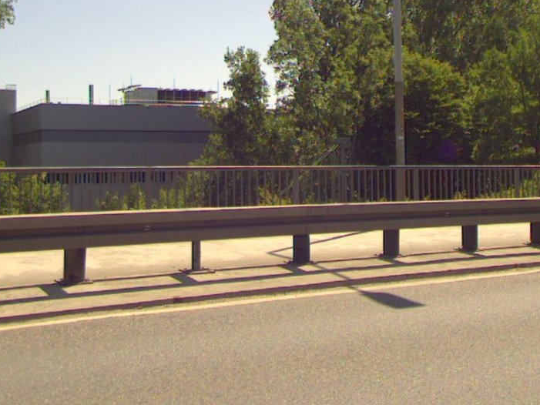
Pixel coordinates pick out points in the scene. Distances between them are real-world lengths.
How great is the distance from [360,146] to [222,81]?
9900 millimetres

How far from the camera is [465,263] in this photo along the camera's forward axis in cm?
895

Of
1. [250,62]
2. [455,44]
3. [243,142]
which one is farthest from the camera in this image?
[455,44]

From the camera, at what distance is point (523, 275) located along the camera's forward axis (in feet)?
27.7

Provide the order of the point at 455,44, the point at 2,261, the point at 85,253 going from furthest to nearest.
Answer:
the point at 455,44, the point at 85,253, the point at 2,261

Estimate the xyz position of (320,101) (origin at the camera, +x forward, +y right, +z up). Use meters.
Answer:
(42.85, 2.86, 5.53)

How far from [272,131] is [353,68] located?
958 cm

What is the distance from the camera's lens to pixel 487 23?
58.3 meters

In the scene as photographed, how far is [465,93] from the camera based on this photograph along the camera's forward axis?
48778 mm

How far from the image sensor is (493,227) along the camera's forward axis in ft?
39.8

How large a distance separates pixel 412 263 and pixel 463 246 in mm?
1447

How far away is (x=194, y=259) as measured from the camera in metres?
8.03

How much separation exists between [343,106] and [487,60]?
29.0ft

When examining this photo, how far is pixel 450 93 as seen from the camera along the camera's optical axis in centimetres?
5559

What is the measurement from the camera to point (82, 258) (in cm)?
836

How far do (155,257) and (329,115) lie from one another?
38.3 m

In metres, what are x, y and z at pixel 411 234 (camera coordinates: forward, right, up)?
(10.85, 1.98, -0.42)

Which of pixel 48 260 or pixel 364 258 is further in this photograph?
pixel 364 258

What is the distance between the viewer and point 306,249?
9.17m

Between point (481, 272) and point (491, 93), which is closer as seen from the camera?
point (481, 272)

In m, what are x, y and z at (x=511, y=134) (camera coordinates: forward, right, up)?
(44.31, 13.90, 3.82)

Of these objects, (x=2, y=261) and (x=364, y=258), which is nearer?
(x=2, y=261)

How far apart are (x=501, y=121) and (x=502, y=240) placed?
35079 millimetres
